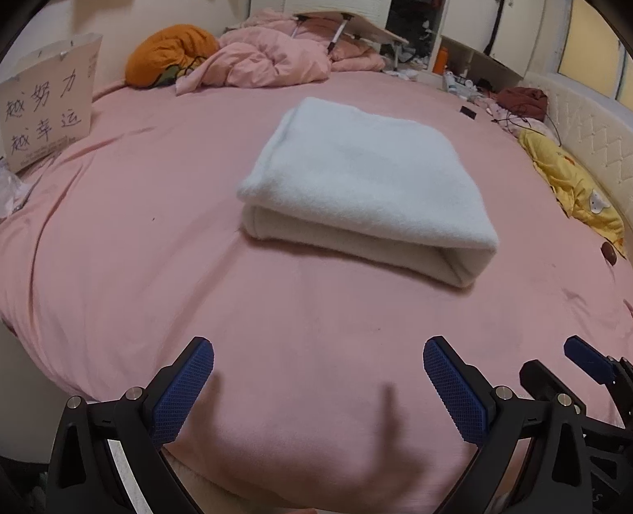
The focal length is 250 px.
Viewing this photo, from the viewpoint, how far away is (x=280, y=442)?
11.5cm

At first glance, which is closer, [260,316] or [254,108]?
[260,316]

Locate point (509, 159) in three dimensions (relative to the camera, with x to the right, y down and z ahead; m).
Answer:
(0.555, -0.289, 0.536)

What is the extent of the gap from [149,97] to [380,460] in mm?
877

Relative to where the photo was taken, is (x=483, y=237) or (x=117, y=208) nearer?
(x=483, y=237)

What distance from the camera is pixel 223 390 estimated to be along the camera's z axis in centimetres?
13.0

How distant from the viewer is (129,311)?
149 millimetres

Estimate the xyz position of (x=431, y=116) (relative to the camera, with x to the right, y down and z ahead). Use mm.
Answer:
(338, -424, 614)

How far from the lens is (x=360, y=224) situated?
0.18 m

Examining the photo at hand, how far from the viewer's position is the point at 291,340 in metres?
0.16

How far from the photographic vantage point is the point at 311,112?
10.75 inches

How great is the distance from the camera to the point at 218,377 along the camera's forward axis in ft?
0.44

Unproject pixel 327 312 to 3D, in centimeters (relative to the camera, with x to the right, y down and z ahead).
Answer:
(0.8, 3.8, 17.2)

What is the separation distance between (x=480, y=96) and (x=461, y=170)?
1.66 m

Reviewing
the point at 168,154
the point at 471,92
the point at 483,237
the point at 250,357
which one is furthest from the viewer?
the point at 471,92

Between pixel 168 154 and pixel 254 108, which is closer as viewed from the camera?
pixel 168 154

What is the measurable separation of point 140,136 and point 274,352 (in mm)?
440

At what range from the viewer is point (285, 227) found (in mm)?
199

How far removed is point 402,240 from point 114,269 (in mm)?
242

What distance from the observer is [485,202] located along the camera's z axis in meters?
0.32

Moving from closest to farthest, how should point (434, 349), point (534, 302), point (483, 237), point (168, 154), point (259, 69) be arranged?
point (434, 349) → point (483, 237) → point (534, 302) → point (168, 154) → point (259, 69)

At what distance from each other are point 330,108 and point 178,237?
0.802 feet

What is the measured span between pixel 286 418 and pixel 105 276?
18.8 centimetres
